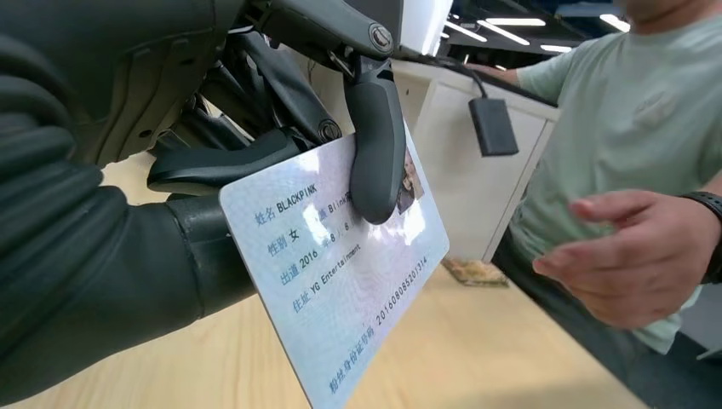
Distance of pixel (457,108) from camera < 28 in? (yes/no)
yes
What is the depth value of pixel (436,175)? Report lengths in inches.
Looks like 18.2 in.
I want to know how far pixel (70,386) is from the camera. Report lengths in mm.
210 mm or so.
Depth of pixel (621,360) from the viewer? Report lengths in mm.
Close to 571 mm.
